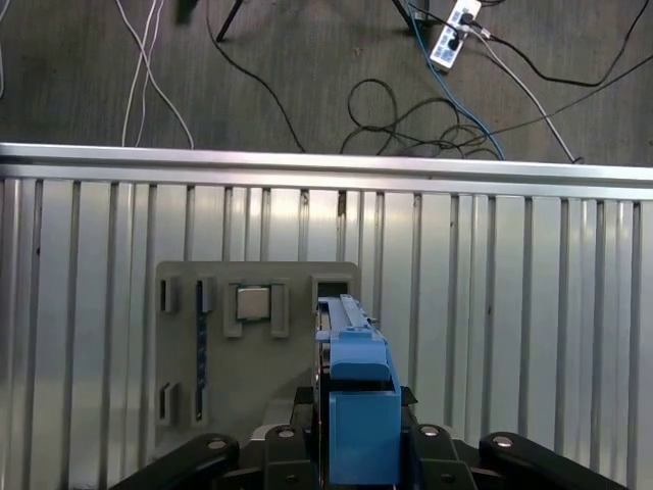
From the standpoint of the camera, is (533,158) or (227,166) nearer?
(227,166)

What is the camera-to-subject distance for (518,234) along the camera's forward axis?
1.417ft

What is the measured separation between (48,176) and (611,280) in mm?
612

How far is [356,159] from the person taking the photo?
0.43 metres

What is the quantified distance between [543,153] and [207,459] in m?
1.46

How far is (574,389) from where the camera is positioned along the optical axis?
42.9 centimetres

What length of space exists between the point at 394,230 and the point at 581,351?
240 mm

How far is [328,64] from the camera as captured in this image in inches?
50.66

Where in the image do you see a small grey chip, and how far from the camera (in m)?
[252, 302], 0.406 m

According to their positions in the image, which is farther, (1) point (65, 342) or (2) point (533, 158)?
(2) point (533, 158)

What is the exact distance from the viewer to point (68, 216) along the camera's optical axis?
16.66 inches

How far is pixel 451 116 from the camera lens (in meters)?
1.29

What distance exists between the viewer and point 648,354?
43.2 cm

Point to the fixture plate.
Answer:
[254, 408]

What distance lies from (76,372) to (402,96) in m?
1.18

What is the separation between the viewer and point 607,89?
1.31m

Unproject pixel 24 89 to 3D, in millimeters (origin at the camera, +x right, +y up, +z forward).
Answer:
(-955, 511, 1278)

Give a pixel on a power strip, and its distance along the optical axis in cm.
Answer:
(450, 34), 126.8 cm

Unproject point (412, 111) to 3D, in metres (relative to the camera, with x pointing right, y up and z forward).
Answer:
(0.283, 0.439, 1.290)

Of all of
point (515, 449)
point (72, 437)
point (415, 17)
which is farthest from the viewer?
point (415, 17)
